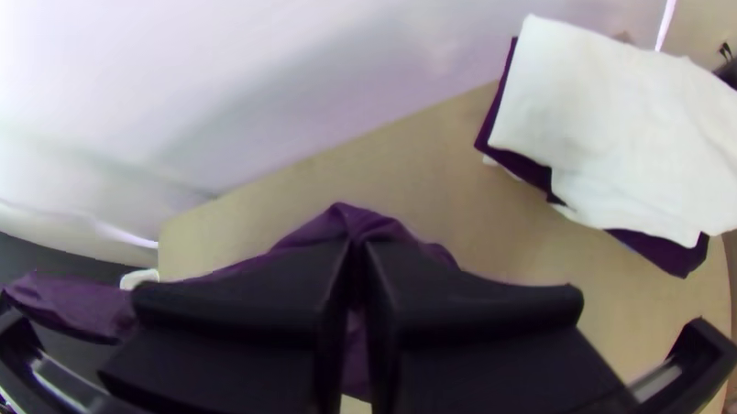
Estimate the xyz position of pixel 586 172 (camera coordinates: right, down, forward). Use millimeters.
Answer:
(217, -25, 259)

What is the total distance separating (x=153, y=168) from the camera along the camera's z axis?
632mm

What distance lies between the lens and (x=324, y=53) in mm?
431

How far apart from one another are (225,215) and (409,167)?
427 millimetres

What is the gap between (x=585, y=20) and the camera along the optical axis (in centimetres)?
39.7

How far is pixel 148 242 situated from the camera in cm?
109.4

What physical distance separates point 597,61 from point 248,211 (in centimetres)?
63.0

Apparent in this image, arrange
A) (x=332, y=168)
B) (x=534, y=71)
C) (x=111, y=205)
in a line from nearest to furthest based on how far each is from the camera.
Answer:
1. (x=534, y=71)
2. (x=332, y=168)
3. (x=111, y=205)

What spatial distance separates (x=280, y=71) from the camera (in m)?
0.45

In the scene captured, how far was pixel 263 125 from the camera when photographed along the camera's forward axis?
57.3 cm

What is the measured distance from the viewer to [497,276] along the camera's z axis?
378 mm

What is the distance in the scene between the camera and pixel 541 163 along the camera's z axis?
0.29 metres

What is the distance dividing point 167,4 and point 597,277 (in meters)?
0.64

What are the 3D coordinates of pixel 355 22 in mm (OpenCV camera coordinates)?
(-18, -255, 383)

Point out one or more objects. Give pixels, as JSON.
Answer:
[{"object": "shirt", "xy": [351, 222]}]

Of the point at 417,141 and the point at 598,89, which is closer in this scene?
the point at 598,89

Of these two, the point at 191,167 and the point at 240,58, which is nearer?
the point at 240,58

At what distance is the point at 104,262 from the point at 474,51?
1938 millimetres
